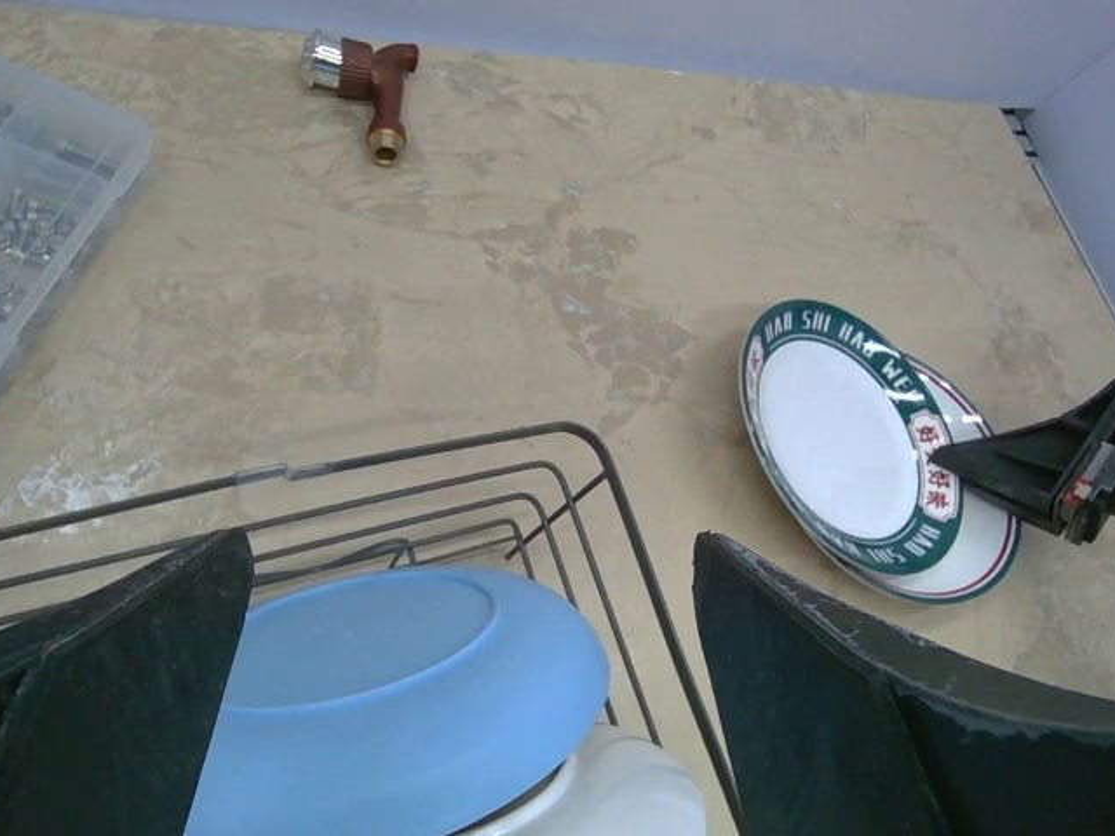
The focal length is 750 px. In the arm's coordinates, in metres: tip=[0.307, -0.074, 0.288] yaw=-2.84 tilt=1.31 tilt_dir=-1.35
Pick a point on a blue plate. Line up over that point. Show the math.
Blue plate: pixel (417, 688)
Where the gripper would land: (376, 655)
Error right in the image ≈ 0.011 m
Error up in the image ≈ -0.014 m
Image right, in the arm's axes = (cos(yaw), sin(yaw)) = (cos(-2.84), sin(-2.84)) = (-0.955, -0.297)
Image up, in the arm's axes = (-sin(yaw), cos(yaw)) = (0.297, -0.955)
Move = error right × image right + error up × image up = 0.011 × (-0.955, -0.297) + (-0.014) × (0.297, -0.955) = (-0.015, 0.010) m
New position = tip + move = (0.307, -0.074) + (-0.015, 0.010) = (0.292, -0.064) m
Length of the move = √((-0.015)² + 0.010²) = 0.018 m
Lined up before moving (within 0.02 m)? 0.018 < 0.02, so yes
